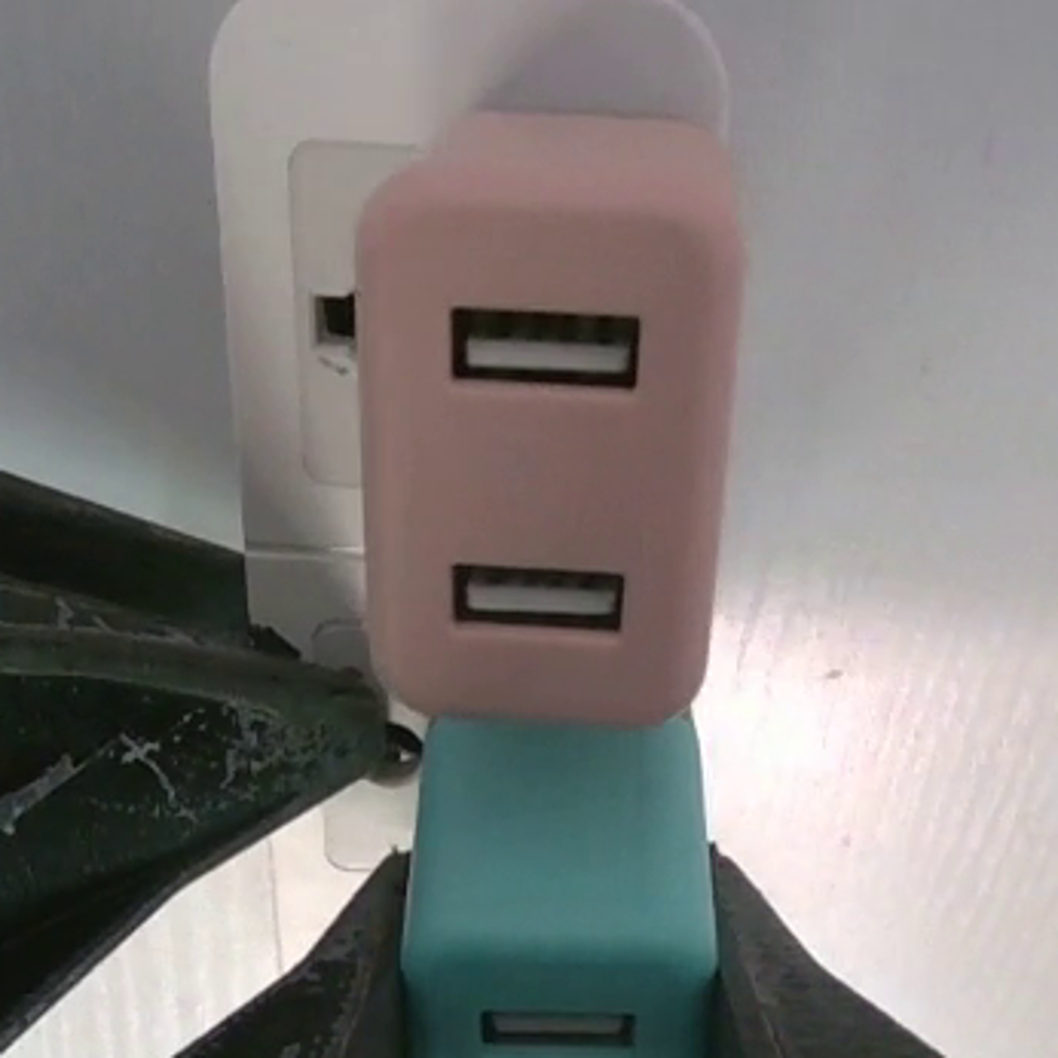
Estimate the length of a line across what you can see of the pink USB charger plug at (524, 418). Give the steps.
True span ≈ 2.4 cm
Opposite edges: (362, 412), (729, 426)
Span in pixels = sqrt((729 - 362)^2 + (426 - 412)^2) = 367 px
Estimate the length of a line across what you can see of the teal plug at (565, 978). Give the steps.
True span ≈ 2.4 cm
Opposite edges: (405, 978), (713, 978)
Span in pixels = 713 - 405 = 308 px
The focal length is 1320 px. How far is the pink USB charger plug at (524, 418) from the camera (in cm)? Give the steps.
Distance from the camera = focal length * true span / span in pixels = 1320 * 2.4 / 367 = 8.6 cm
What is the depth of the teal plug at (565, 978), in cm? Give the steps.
Distance from the camera = focal length * true span / span in pixels = 1320 * 2.4 / 308 = 10.3 cm
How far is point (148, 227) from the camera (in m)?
0.148
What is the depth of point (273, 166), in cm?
11.6
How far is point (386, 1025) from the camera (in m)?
0.101
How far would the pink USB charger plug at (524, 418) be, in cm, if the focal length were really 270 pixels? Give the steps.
Distance from the camera = focal length * true span / span in pixels = 270 * 2.4 / 367 = 1.8 cm
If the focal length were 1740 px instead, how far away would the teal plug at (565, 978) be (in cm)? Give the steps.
Distance from the camera = focal length * true span / span in pixels = 1740 * 2.4 / 308 = 13.6 cm
